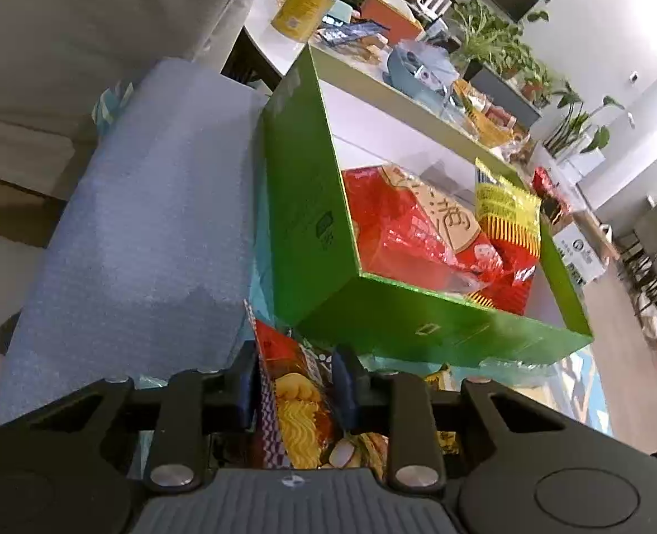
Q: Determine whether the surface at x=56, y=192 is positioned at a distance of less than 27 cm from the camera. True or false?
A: False
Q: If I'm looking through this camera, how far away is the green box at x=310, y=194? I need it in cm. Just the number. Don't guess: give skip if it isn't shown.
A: 19.6
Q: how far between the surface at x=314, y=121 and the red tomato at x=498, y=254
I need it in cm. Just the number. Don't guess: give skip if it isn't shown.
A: skip
